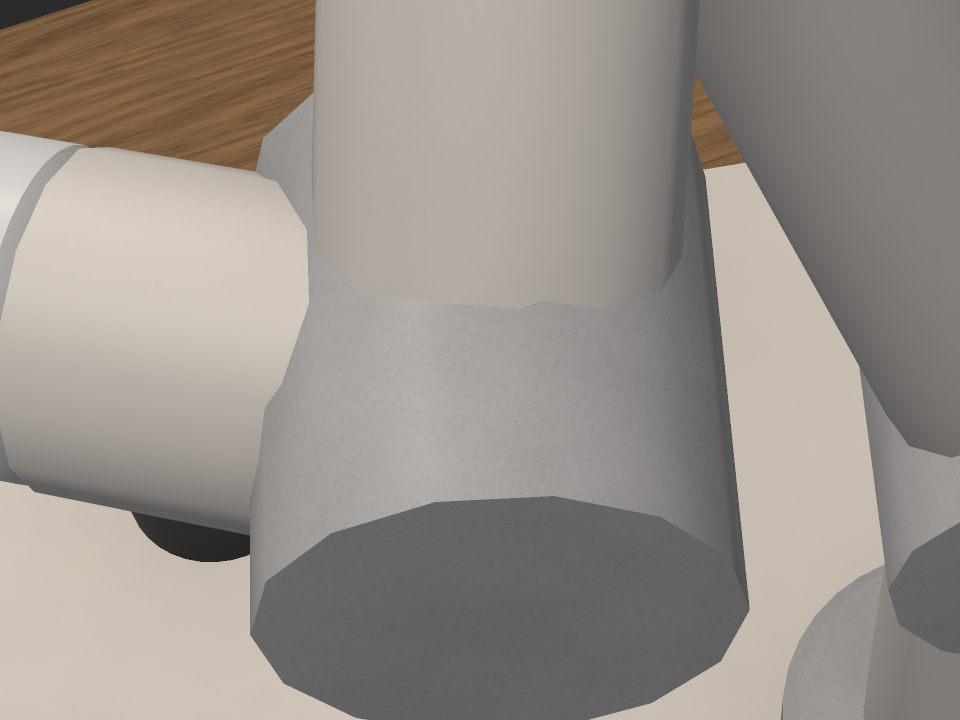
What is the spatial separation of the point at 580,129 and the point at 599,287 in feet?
0.08

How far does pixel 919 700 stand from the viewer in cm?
73.4

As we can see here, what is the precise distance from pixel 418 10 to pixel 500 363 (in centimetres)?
5.1

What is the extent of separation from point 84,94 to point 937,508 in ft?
1.31

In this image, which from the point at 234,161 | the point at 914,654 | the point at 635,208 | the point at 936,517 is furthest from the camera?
the point at 234,161

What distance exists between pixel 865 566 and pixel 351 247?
418mm

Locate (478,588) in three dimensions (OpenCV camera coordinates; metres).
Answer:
(0.000, 0.033, 0.450)

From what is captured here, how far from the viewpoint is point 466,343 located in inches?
17.42

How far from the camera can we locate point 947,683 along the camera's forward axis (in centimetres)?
71.8

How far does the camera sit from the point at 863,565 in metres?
0.84

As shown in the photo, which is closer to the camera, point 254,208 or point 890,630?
point 254,208

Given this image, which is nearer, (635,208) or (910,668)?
(635,208)

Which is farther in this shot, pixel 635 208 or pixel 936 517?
pixel 936 517

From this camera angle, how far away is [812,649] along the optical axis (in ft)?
2.60

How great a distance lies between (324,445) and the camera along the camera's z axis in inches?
17.46

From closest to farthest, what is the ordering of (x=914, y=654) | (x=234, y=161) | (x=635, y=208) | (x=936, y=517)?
(x=635, y=208) < (x=936, y=517) < (x=914, y=654) < (x=234, y=161)

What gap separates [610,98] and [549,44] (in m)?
0.01

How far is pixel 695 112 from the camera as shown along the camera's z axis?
3.065 ft

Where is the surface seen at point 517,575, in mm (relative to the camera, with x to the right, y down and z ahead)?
(5, 31, 447)

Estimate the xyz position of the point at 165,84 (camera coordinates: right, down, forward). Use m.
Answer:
(-0.096, -0.084, 0.947)

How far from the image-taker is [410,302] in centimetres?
44.8

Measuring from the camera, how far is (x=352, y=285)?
1.491ft
